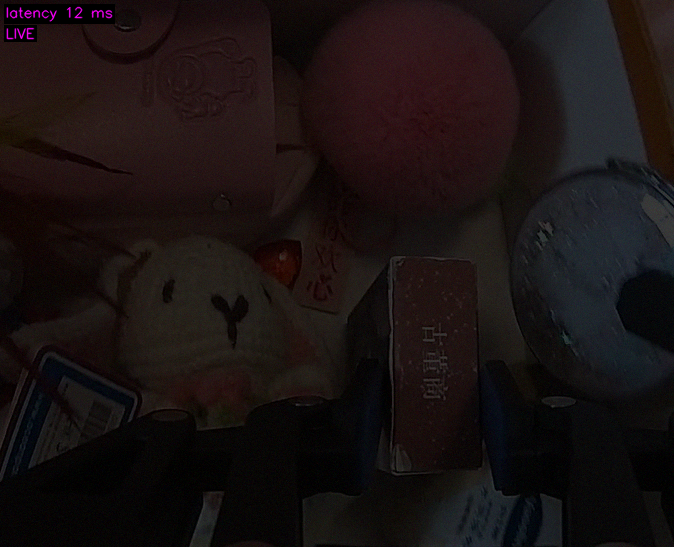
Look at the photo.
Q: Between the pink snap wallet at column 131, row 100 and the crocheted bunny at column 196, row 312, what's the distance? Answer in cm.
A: 7.3 centimeters.
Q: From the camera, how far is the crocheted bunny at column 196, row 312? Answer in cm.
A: 18.8 centimeters.
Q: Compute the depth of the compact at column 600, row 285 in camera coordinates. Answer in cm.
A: 17.2 centimeters.
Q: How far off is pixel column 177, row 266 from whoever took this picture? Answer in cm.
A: 19.6 centimeters.
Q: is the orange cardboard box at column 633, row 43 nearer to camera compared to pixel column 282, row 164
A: Yes.
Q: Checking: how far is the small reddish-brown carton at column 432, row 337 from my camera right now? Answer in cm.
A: 14.2 centimeters.
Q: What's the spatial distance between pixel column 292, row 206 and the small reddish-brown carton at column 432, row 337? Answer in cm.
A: 11.0 centimeters.
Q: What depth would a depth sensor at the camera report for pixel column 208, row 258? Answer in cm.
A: 20.0 centimeters.
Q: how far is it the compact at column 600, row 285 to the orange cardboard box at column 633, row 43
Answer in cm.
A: 8.6 centimeters.
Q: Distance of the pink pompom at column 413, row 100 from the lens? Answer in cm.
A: 20.6 centimeters.
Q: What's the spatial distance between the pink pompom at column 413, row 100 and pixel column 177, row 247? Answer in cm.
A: 9.3 centimeters.
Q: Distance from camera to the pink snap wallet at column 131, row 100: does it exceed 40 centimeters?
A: No.
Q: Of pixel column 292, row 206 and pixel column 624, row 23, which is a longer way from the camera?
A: Pixel column 292, row 206.
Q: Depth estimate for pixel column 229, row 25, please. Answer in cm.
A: 20.8 centimeters.
